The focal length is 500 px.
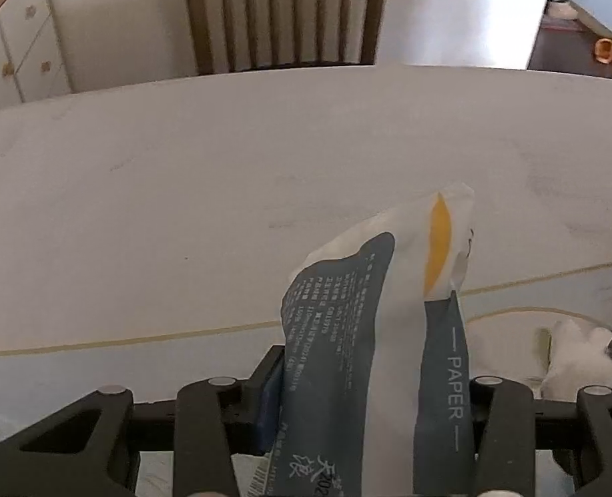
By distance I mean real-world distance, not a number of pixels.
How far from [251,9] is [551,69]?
1641 millimetres

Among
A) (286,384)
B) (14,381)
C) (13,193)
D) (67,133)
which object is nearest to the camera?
(286,384)

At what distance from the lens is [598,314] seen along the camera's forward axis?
32.0cm

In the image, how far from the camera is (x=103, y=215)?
0.38 meters

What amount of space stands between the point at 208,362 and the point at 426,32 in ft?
3.76

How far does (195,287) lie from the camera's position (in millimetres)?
339

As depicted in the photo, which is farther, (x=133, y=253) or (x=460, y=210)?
(x=133, y=253)

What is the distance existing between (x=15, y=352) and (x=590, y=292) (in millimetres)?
419

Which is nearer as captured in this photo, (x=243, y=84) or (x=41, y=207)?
(x=41, y=207)

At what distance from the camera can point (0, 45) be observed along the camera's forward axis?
67.8 centimetres

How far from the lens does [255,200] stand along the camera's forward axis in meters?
0.39

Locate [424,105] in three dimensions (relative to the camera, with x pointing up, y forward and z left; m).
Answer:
(0.143, 0.476, -0.117)

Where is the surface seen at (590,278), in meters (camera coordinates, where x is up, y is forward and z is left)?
(-0.024, 0.341, -0.218)

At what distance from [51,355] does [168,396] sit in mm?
91

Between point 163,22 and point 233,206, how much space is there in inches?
33.84

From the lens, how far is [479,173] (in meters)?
0.41

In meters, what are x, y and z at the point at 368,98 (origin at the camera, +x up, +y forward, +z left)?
(0.149, 0.480, -0.060)

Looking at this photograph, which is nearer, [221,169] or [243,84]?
[221,169]

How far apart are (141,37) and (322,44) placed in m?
0.43

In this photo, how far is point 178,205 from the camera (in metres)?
0.39

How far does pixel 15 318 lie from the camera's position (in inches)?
12.52

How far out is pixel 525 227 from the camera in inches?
14.75

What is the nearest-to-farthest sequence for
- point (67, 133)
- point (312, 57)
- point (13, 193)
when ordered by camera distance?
point (13, 193), point (67, 133), point (312, 57)
